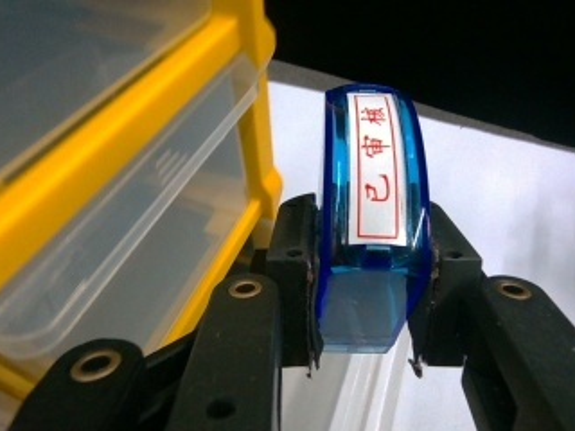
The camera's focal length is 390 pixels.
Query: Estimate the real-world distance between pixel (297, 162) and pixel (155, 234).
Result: Roughly 279 mm
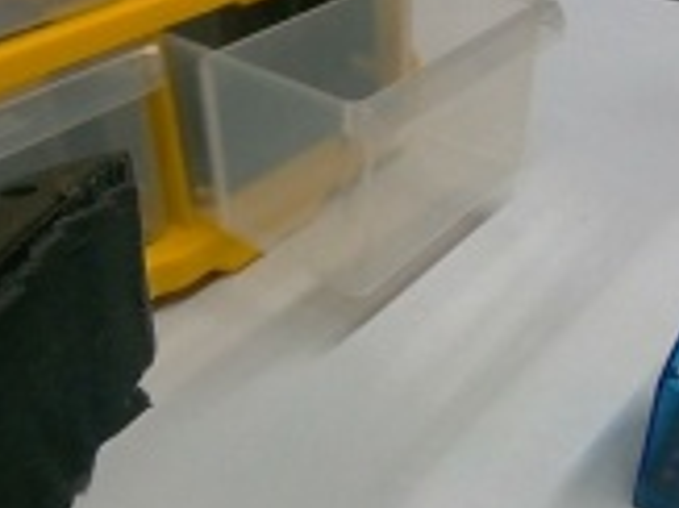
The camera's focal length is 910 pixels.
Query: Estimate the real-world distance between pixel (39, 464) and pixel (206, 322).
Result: Roughly 284 mm
